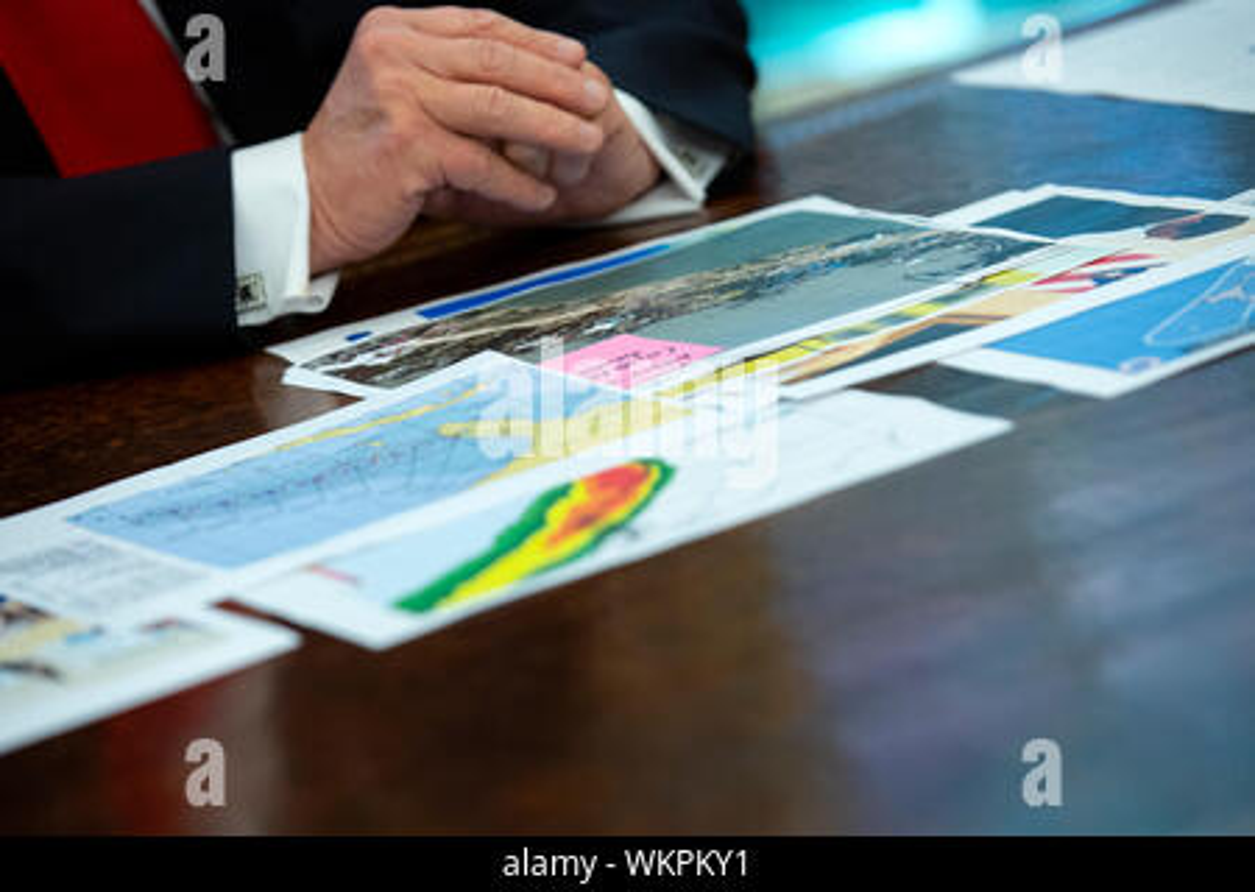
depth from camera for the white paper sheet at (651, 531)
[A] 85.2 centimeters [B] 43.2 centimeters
[A] 85.2 centimeters

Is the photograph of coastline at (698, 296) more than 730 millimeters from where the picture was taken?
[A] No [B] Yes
[B] Yes

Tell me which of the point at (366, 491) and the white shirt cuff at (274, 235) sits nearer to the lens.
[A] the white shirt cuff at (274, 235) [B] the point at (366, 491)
[B] the point at (366, 491)

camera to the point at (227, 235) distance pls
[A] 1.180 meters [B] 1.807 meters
[A] 1.180 meters

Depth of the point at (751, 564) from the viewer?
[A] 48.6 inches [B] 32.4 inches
[B] 32.4 inches

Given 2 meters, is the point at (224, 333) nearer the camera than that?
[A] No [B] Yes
[B] Yes

